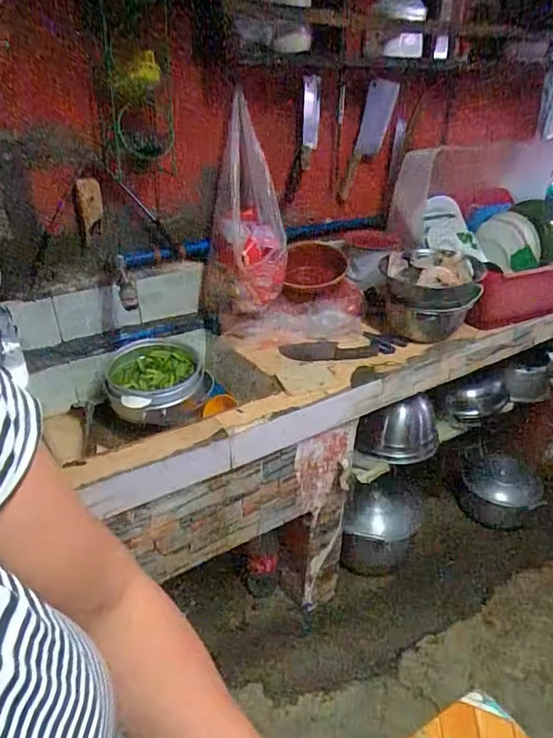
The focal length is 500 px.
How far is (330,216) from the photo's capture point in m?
1.570

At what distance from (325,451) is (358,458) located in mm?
226

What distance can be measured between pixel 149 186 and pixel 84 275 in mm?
267

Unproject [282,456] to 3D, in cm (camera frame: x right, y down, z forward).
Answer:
(1.3, 19.4, 110.8)

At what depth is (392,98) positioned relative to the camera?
164.4 cm

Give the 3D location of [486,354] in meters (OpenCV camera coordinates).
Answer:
(0.589, -0.041, 1.395)

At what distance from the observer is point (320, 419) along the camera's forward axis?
3.674ft

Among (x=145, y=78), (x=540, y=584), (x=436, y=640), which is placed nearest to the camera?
(x=145, y=78)

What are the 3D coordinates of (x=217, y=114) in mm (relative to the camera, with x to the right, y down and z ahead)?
(-138, -595, 1167)

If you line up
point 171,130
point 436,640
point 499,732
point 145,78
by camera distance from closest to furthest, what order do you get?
1. point 499,732
2. point 145,78
3. point 171,130
4. point 436,640

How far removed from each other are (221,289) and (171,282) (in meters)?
0.136

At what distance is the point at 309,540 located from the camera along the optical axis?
56.04 inches

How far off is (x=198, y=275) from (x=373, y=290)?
1.627ft

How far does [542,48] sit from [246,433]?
1820 millimetres

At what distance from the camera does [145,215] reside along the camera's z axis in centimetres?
121.5

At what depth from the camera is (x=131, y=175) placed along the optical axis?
115.1 centimetres

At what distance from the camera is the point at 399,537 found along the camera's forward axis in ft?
5.041

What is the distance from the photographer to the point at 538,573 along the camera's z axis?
168.3 cm

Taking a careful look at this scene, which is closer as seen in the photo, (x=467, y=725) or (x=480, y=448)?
(x=467, y=725)

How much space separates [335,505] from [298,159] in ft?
3.110

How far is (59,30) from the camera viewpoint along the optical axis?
2.980ft

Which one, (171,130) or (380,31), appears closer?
(171,130)

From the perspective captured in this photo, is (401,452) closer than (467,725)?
No
